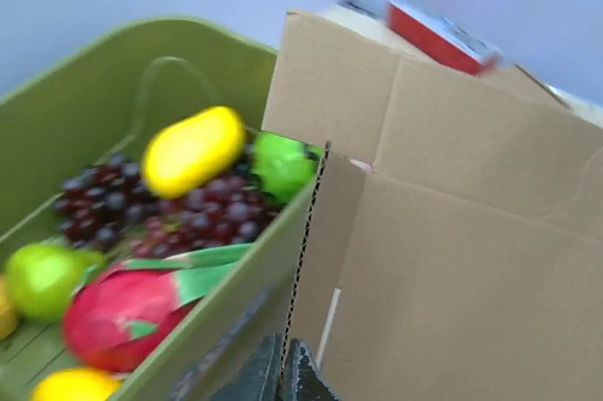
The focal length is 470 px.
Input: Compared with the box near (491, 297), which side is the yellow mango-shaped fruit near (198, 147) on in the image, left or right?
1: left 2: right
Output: 1
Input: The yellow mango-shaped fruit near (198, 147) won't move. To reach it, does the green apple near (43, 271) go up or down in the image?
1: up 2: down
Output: 1
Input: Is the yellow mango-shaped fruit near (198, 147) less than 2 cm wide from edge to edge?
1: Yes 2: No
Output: 2
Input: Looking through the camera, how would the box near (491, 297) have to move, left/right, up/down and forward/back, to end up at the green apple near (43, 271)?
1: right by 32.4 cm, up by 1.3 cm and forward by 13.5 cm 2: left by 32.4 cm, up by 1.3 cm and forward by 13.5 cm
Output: 2
